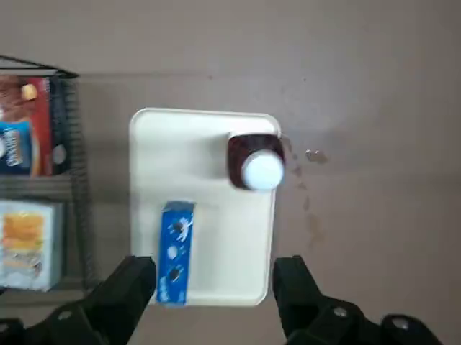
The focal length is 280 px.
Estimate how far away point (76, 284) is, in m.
0.546
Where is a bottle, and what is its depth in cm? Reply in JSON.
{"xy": [255, 154], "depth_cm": 27.0}
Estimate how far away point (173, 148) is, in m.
0.507
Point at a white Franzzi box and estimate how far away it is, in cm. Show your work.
Location: (31, 224)
Endpoints: (30, 289), (31, 200)
Apparent span = √((31 − 30)² + (289 − 200)²) = 89 px
Actual span ≈ 15.9 cm
Distance = focal length × actual span ÷ apparent span = 280 × 15.9 ÷ 89 = 50.0 cm
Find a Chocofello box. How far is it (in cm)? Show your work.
Location: (178, 212)
Endpoints: (170, 305), (178, 201)
Apparent span = √((178 − 170)² + (305 − 201)²) = 104 px
Actual span ≈ 18.2 cm
Distance = focal length × actual span ÷ apparent span = 280 × 18.2 ÷ 104 = 49.0 cm
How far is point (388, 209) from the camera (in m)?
0.546
